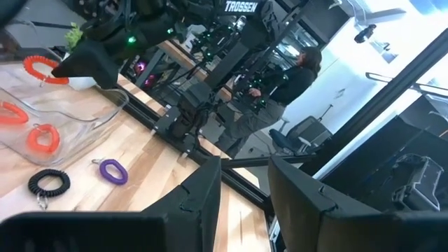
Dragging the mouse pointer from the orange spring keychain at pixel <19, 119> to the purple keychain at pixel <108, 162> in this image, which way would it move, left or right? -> right
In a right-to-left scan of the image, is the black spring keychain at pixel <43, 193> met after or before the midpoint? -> after
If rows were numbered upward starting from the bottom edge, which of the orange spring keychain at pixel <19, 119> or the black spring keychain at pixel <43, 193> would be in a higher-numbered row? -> the orange spring keychain
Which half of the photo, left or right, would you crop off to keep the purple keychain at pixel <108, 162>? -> right
